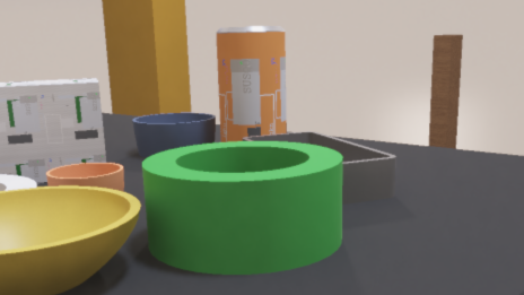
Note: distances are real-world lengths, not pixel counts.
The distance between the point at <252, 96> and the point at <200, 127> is 6.4 cm.
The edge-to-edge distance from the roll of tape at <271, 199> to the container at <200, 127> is 19.6 cm.
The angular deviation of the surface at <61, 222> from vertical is 42 deg.
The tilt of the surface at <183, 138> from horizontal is 84 deg.
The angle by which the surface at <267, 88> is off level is 90 deg.
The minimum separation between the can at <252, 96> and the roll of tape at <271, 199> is 17.7 cm.
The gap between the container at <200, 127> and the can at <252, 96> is 0.8 cm.
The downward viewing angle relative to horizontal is 10 deg.
